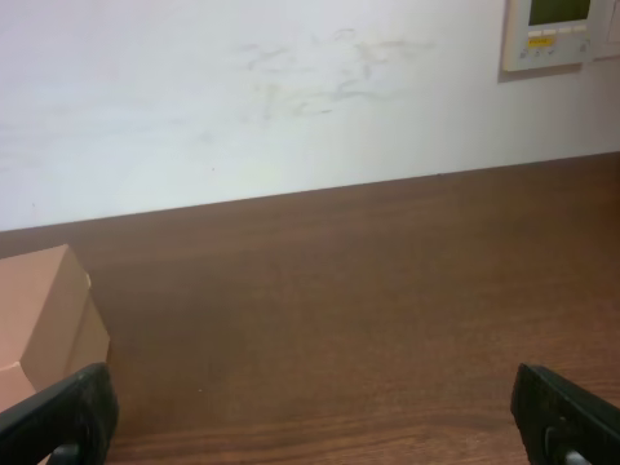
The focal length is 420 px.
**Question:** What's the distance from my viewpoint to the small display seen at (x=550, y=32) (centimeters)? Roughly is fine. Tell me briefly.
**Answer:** Roughly 55 cm from the viewpoint.

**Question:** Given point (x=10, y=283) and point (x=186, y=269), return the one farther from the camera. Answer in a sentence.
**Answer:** The farther one is point (x=186, y=269).

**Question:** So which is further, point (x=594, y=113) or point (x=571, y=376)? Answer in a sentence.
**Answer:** That's point (x=594, y=113).

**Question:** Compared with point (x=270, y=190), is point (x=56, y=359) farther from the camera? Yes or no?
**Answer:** no

